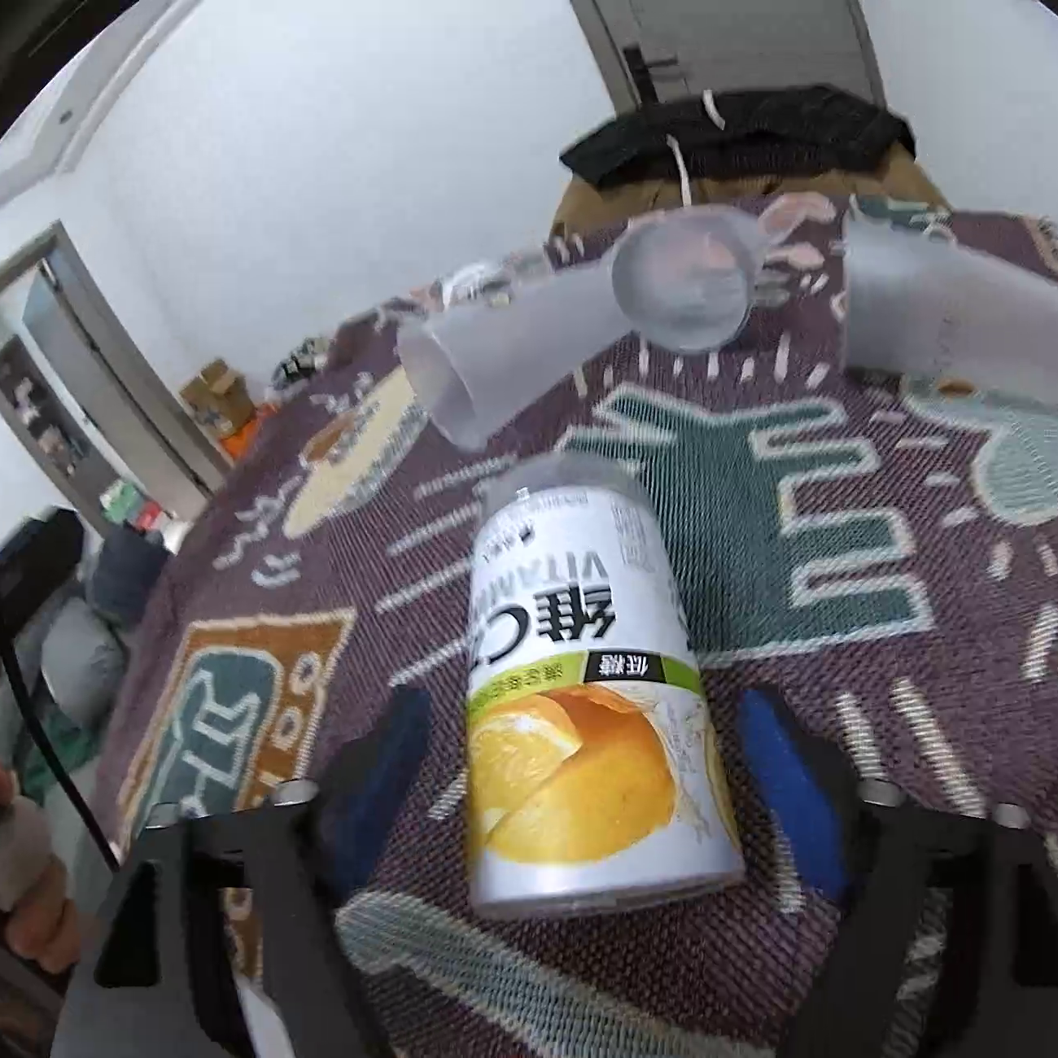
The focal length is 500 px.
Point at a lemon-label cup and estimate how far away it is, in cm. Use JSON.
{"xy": [596, 773], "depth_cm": 8.8}
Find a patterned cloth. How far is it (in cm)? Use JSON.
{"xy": [975, 589], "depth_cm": 13.6}
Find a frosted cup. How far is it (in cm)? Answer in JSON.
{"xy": [934, 310], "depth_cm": 16.2}
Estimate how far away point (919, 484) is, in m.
0.17
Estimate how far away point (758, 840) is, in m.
0.12
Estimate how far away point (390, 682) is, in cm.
19.7
